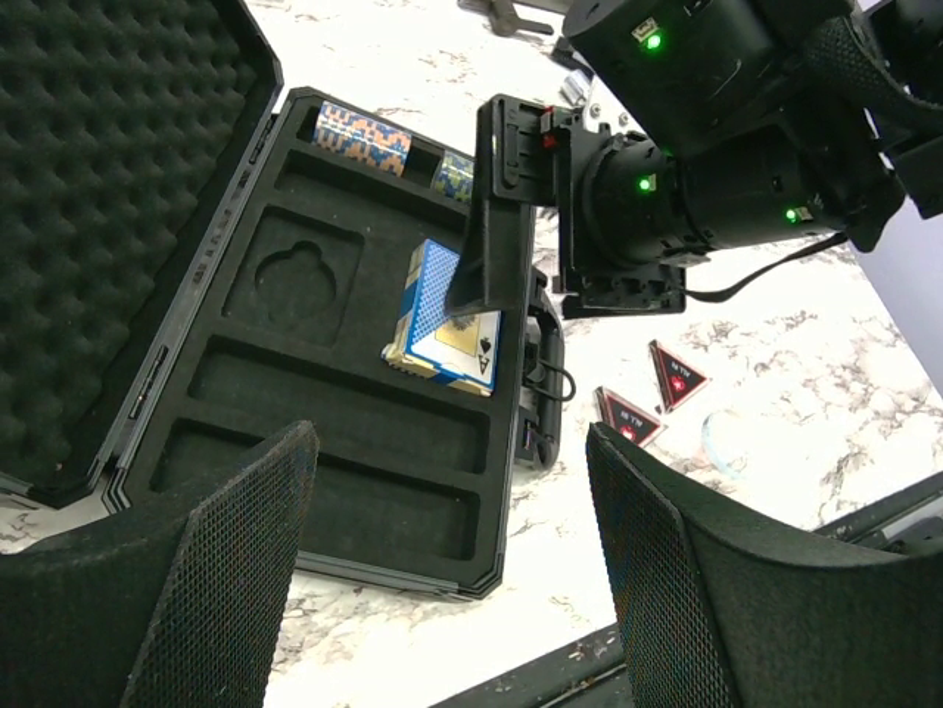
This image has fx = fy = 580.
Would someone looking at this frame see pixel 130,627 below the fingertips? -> Yes
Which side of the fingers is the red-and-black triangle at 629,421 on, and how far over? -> Right by 134 mm
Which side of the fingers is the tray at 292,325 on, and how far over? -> Left by 106 mm
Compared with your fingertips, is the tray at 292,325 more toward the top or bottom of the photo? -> Top
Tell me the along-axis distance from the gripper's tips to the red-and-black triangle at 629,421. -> 188 mm
